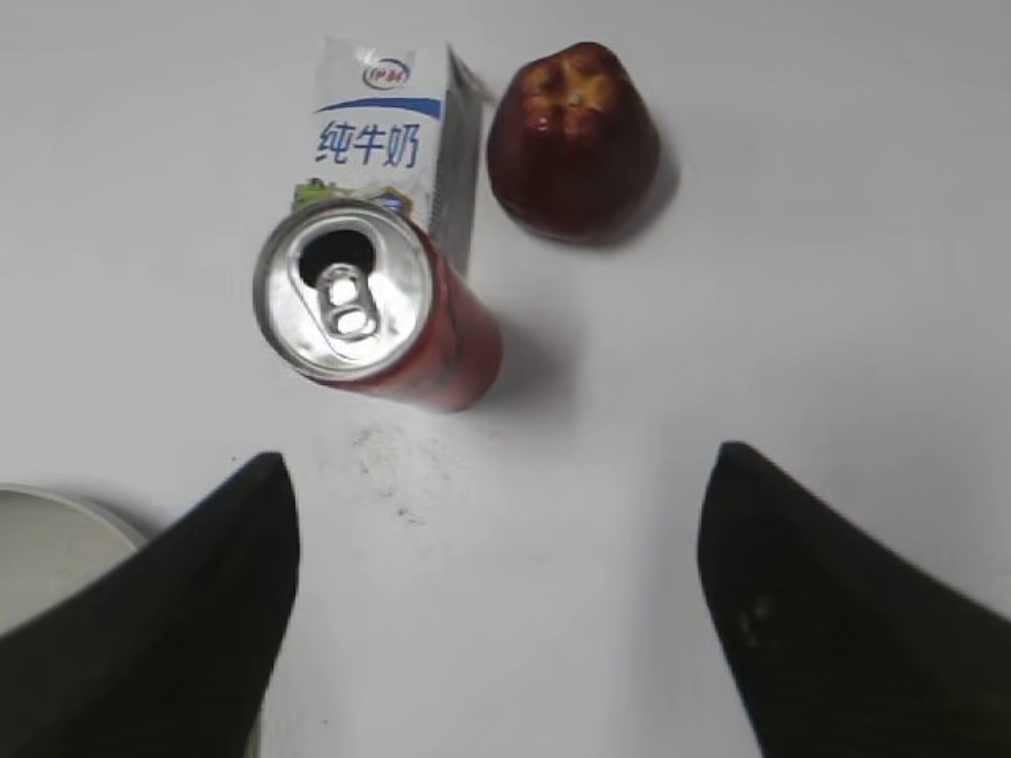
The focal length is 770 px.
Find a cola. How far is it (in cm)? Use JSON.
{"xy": [387, 316], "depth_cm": 21.7}
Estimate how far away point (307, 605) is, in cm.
34.5
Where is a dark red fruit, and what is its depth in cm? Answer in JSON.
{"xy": [572, 141], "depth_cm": 28.6}
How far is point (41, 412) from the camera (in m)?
0.378
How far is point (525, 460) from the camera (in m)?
0.340
